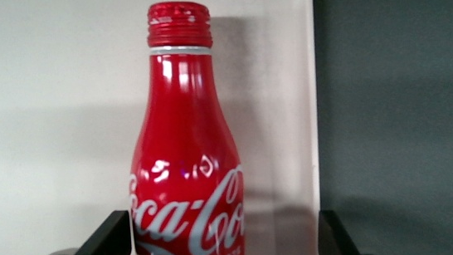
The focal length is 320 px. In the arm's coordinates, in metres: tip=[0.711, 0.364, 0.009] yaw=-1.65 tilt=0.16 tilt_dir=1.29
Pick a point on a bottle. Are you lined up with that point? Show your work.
Bottle: pixel (186, 177)
Going straight down, the gripper lands at: (221, 216)
Error right in the image ≈ -0.006 m
Error up in the image ≈ 0.029 m
Image right, in the arm's axes = (cos(yaw), sin(yaw)) = (cos(-1.65), sin(-1.65)) = (-0.079, -0.997)
Image up, in the arm's axes = (-sin(yaw), cos(yaw)) = (0.997, -0.079)
Move = error right · image right + error up · image up = -0.006 · (-0.079, -0.997) + 0.029 · (0.997, -0.079) = (0.029, 0.004) m
Goal = tip + move = (0.711, 0.364) + (0.029, 0.004) = (0.740, 0.368) m
Length of the move = √(0.029² + 0.004²) = 0.029 m
Lined up (within 0.02 m)? 0.029 ≥ 0.02, so no
